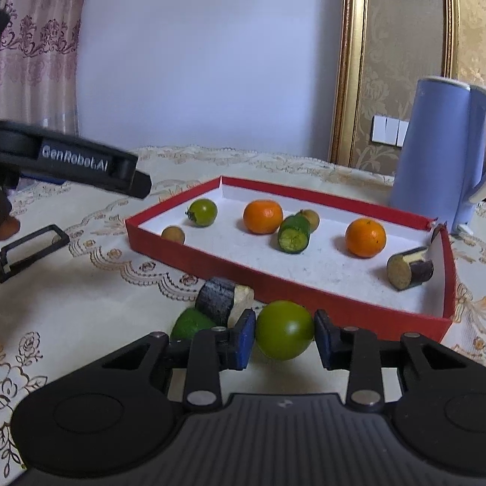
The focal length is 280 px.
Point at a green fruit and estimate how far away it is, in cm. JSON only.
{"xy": [284, 333], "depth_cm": 12.6}
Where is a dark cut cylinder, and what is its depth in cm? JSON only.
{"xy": [409, 270], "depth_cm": 23.0}
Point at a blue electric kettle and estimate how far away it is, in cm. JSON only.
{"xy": [440, 181], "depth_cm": 35.3}
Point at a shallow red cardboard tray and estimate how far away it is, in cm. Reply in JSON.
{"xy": [207, 255], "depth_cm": 22.4}
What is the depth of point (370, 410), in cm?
5.3
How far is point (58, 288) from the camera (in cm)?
20.8
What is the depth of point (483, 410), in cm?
4.3
